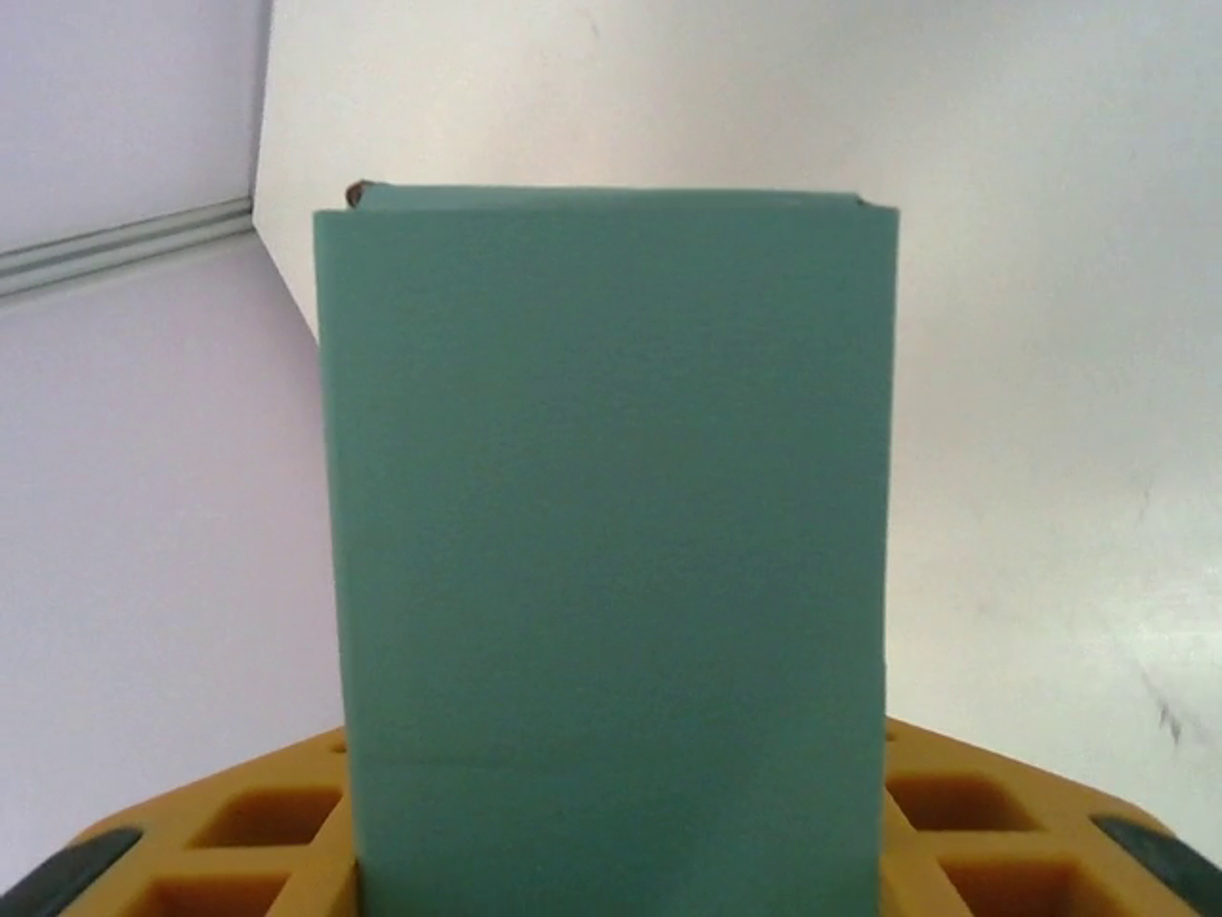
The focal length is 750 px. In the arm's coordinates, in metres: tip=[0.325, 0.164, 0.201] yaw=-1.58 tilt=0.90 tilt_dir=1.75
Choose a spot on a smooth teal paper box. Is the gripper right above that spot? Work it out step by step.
Smooth teal paper box: at (608, 402)
Where the gripper would land: (1179, 339)
Offset right in the image ≈ 0.007 m (measured parallel to the ground, though from here the point appears left of the landing spot)
Offset up in the image ≈ 0.055 m (measured parallel to the ground, though from here the point appears below the landing spot)
Image right, in the arm's axes = (cos(yaw), sin(yaw)) = (cos(-1.58), sin(-1.58)) = (-0.009, -1.000)
Image up, in the arm's axes = (-sin(yaw), cos(yaw)) = (1.000, -0.009)
Move = offset right × image right + offset up × image up = 0.007 × (-0.009, -1.000) + 0.055 × (1.000, -0.009) = (0.055, -0.007) m
Goal = tip + move = (0.325, 0.164) + (0.055, -0.007) = (0.380, 0.157) m
Distance to move = √(0.055² + (-0.007)²) = 0.055 m
Lined up (within 0.02 m)? 0.055 ≥ 0.02, so no
